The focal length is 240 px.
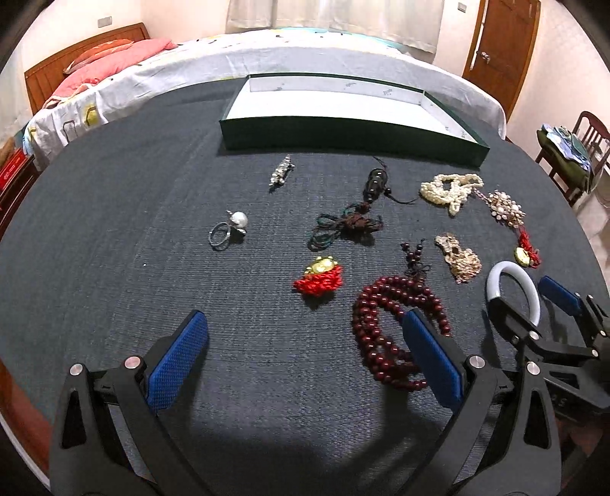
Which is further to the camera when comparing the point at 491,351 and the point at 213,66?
the point at 213,66

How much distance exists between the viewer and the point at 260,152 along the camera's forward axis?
216mm

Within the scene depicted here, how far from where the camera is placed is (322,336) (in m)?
0.120

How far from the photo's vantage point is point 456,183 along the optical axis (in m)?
0.204

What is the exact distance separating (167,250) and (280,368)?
0.109m

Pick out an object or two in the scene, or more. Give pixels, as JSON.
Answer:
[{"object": "pearl ring", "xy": [229, 229]}, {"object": "dark red bead string", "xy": [385, 328]}]

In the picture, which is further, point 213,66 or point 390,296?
point 213,66

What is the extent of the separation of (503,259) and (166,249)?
278 millimetres

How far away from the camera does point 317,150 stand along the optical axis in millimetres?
222

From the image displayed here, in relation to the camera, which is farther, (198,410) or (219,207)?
(219,207)

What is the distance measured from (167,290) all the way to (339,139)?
20.2cm

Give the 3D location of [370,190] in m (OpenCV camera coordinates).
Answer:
(0.051, -0.044, 0.177)

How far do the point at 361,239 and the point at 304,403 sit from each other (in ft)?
0.360

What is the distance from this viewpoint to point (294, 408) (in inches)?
3.79

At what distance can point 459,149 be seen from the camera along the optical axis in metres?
0.223

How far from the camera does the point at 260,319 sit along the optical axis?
123 mm

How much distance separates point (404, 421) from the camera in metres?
0.090

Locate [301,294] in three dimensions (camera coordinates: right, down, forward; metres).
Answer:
(-0.002, 0.028, 0.134)
